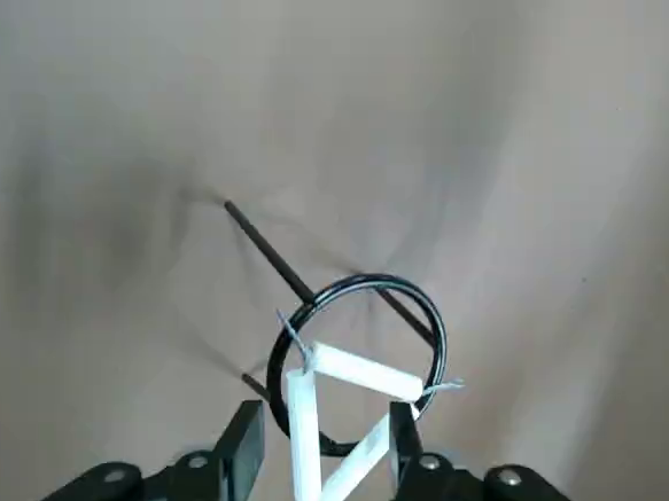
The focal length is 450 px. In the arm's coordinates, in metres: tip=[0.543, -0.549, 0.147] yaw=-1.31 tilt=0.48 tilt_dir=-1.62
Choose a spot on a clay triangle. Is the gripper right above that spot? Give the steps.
Clay triangle: at (367, 369)
Going straight down, the gripper lands at: (321, 415)
Offset right in the picture: about 0.020 m
Offset up in the picture: about 0.013 m
Picture right, in the arm's axes = (cos(yaw), sin(yaw)) = (cos(-1.31), sin(-1.31)) = (0.258, -0.966)
Picture up, in the arm's axes = (-sin(yaw), cos(yaw)) = (0.966, 0.258)
Move = offset right * picture right + offset up * picture up = 0.020 * (0.258, -0.966) + 0.013 * (0.966, 0.258) = (0.018, -0.016) m
Goal = tip + move = (0.543, -0.549) + (0.018, -0.016) = (0.561, -0.565) m
Distance to move = sqrt(0.018^2 + (-0.016)^2) = 0.024 m
Lined up (within 0.02 m)? 0.024 >= 0.02, so no
